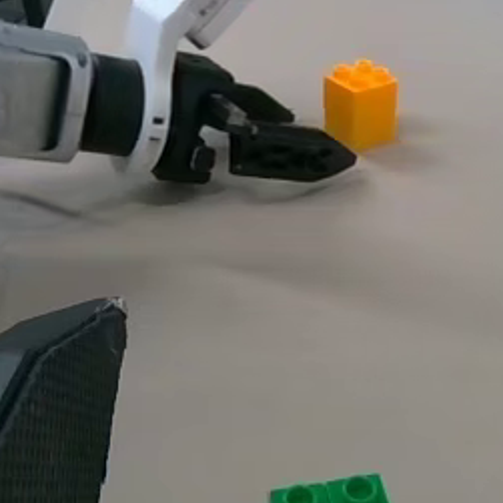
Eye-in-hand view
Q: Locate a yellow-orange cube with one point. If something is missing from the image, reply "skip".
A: <359, 101>
